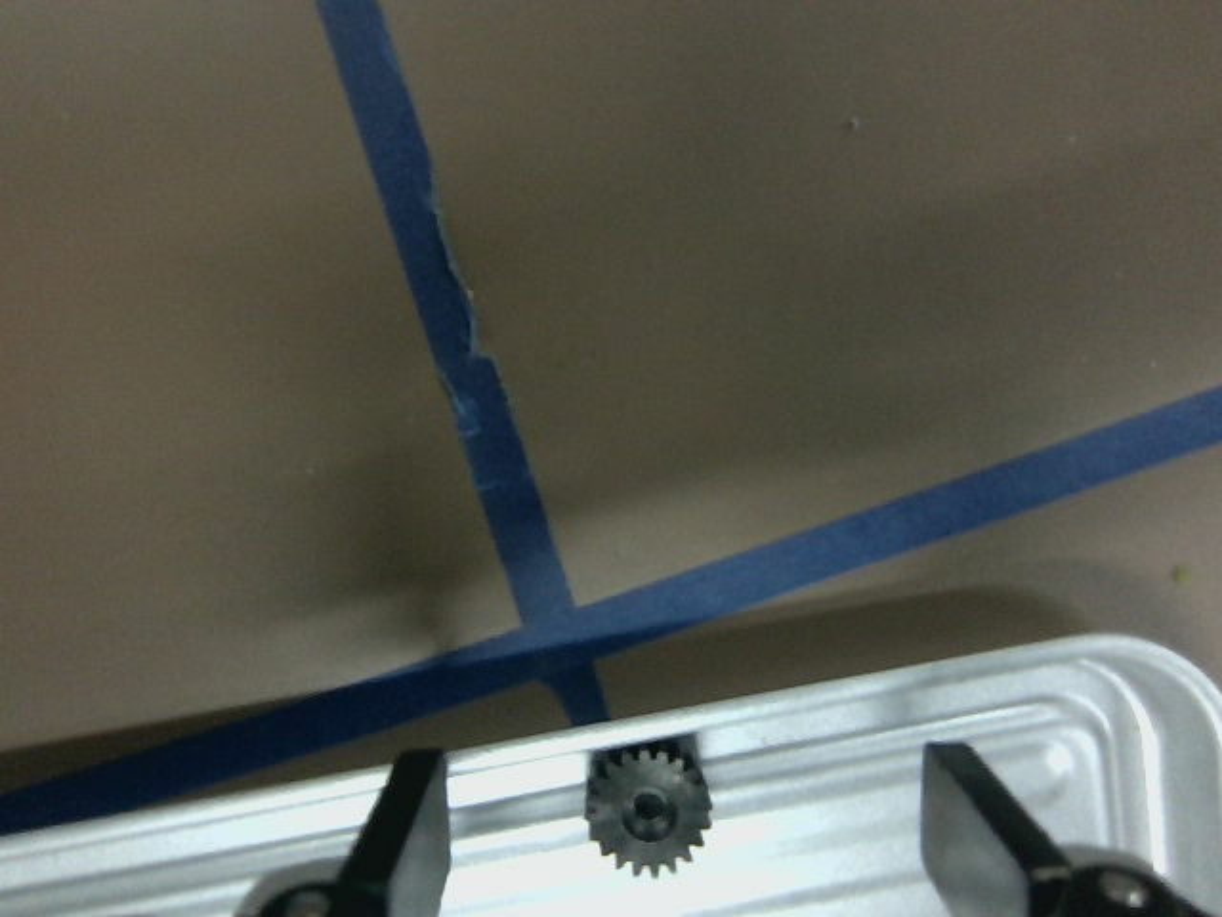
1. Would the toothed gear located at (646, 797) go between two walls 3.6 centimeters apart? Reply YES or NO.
YES
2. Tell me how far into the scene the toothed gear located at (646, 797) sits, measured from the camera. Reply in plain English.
The toothed gear located at (646, 797) sits 152 millimeters from the camera.
